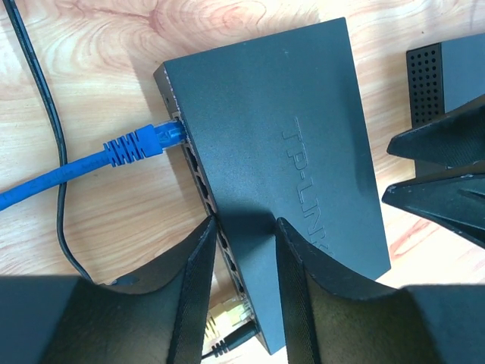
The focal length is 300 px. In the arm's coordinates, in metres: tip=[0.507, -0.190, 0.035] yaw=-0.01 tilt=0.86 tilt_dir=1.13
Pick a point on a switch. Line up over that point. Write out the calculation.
Switch: pixel (265, 128)
Where the gripper would land: (245, 224)
Error right in the picture ≈ 0.007 m
Error up in the picture ≈ 0.047 m
Picture right, in the arm's axes = (cos(yaw), sin(yaw)) = (cos(-0.01), sin(-0.01)) = (1.000, -0.010)
Picture up, in the arm's axes = (-sin(yaw), cos(yaw)) = (0.010, 1.000)
Move = error right × picture right + error up × picture up = 0.007 × (1.000, -0.010) + 0.047 × (0.010, 1.000) = (0.007, 0.047) m
New position = tip + move = (0.507, -0.190) + (0.007, 0.047) = (0.514, -0.143) m
Distance to move = √(0.007² + 0.047²) = 0.048 m
Already lined up (within 0.02 m)? 0.048 ≥ 0.02, so no
